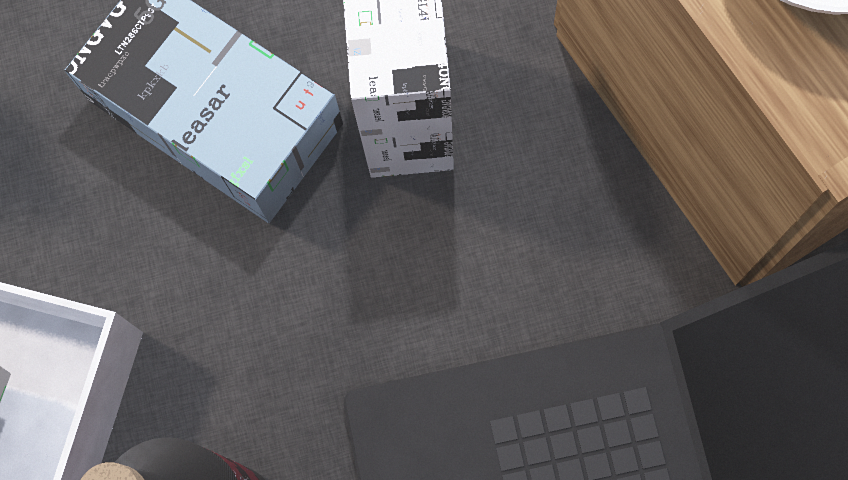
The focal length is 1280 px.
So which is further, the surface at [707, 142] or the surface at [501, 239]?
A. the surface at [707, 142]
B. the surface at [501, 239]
B
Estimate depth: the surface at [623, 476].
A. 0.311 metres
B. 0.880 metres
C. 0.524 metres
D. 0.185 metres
B
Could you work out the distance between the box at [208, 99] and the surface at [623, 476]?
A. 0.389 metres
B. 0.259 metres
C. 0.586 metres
A
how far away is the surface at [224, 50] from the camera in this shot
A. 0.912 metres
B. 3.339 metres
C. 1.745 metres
A
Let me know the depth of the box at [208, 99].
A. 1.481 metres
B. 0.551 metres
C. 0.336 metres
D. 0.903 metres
D
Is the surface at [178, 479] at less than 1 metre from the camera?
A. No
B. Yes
B
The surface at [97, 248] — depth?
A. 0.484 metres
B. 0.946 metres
B
